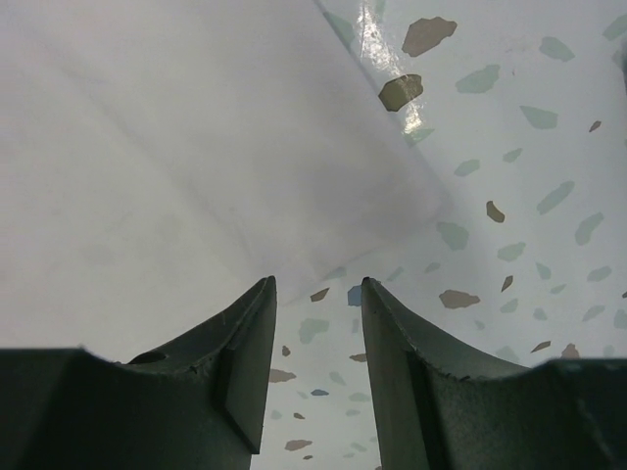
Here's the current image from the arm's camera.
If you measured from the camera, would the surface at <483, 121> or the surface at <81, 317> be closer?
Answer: surface at <483, 121>
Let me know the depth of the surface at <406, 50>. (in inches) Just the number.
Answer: 5.9
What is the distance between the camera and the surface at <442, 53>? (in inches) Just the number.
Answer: 5.9
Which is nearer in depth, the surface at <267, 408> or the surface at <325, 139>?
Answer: surface at <325, 139>
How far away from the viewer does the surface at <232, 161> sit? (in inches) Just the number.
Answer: 6.8
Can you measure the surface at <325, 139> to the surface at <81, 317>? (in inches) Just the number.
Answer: 6.8
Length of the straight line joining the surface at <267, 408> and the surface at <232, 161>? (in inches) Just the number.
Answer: 6.8
